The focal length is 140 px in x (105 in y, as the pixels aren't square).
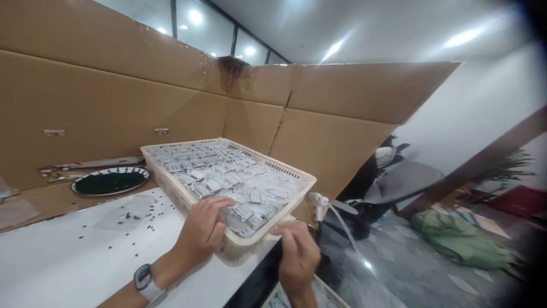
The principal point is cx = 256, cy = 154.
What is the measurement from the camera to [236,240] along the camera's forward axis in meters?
0.248

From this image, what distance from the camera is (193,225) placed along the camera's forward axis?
253mm

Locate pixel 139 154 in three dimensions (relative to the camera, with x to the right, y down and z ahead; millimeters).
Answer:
(-514, 1, 594)

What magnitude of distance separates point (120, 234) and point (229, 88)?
2.691 ft

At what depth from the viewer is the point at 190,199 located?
31.6 centimetres

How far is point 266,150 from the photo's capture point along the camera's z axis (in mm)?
684

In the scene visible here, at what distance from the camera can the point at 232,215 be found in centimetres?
30.9

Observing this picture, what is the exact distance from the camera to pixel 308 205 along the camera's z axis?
1.799 feet

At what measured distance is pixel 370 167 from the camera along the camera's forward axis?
3.050 feet

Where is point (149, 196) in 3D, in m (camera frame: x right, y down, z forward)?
(-0.366, 0.191, 0.462)

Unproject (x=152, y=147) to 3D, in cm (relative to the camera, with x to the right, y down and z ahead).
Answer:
(-43.4, -3.8, 56.5)

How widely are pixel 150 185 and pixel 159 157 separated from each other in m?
0.151

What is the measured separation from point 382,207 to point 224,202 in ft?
3.653

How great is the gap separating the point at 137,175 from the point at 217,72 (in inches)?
26.23

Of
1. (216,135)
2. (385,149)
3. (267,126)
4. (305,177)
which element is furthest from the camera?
(385,149)

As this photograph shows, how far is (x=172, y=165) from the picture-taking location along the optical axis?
17.82 inches

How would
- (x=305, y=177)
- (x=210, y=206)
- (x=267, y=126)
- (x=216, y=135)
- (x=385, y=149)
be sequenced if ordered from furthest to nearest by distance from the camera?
(x=385, y=149) → (x=216, y=135) → (x=267, y=126) → (x=305, y=177) → (x=210, y=206)

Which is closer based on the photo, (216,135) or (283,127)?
(283,127)

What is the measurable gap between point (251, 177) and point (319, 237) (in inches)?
46.21

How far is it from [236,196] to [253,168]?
209 mm

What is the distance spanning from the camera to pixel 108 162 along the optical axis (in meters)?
0.542

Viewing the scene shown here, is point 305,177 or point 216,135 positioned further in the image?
point 216,135
